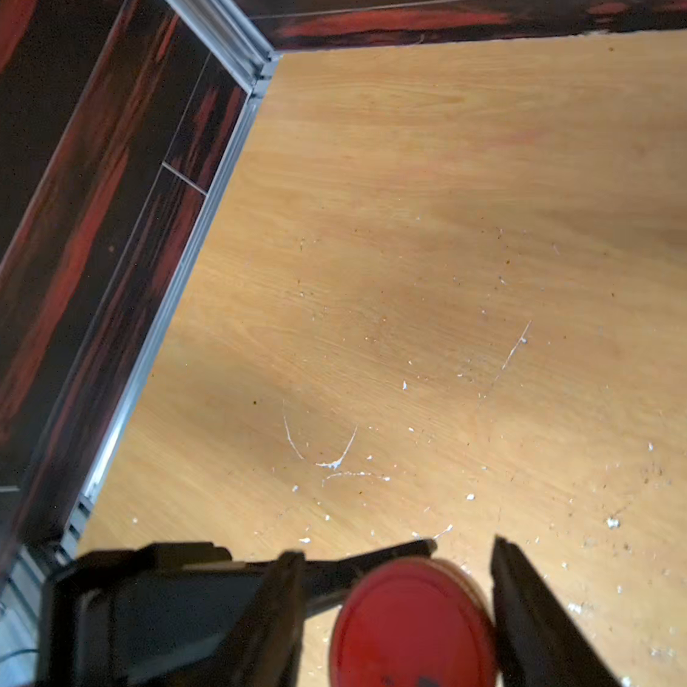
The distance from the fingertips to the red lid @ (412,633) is 0.02 metres.
